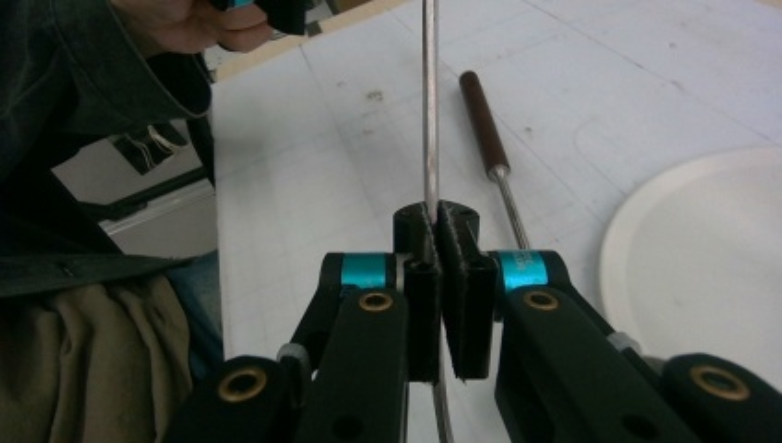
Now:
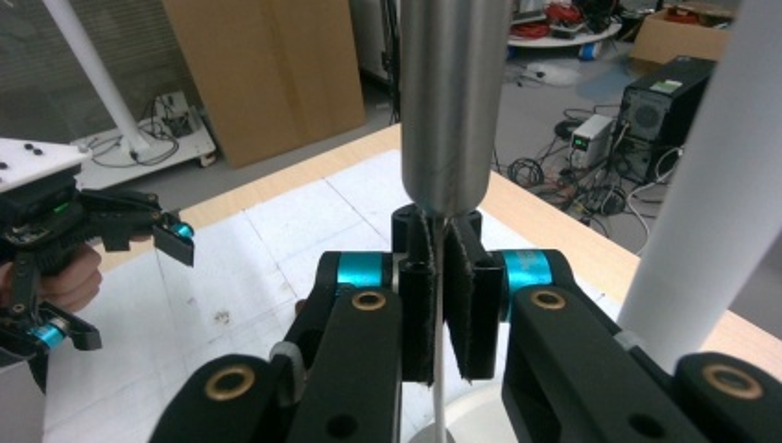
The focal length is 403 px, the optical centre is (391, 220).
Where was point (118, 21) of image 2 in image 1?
out of view
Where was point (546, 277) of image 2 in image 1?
on the gripper
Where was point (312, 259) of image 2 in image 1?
[473, 44]
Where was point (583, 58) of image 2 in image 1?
out of view
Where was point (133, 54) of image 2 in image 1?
out of view
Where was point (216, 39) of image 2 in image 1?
out of view
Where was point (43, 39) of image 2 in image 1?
out of view
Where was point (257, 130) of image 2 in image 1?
out of view
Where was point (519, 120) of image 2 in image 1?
out of view
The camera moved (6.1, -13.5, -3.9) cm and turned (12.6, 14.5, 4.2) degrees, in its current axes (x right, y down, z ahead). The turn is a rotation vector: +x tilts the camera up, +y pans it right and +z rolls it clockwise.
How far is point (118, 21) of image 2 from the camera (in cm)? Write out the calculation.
In image 1: out of view, so can't triangulate
Estimated depth ≈ 205.1 cm
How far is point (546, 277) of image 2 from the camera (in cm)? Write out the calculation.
In image 1: it moves with the camera, so can't triangulate
Estimated depth ≈ 8.1 cm
